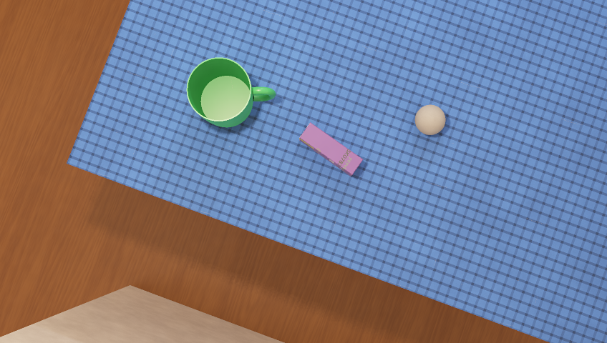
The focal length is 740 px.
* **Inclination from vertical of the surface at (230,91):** 90°
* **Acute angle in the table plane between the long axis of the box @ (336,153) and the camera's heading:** 57°
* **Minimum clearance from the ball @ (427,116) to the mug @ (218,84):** 20.0 centimetres
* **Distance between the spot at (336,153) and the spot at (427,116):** 13.6 centimetres
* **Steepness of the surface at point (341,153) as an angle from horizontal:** 0°
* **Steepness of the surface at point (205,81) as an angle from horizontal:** 85°
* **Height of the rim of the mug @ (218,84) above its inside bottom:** 9.9 centimetres
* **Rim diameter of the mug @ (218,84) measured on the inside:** 8.2 centimetres
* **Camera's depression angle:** 87°
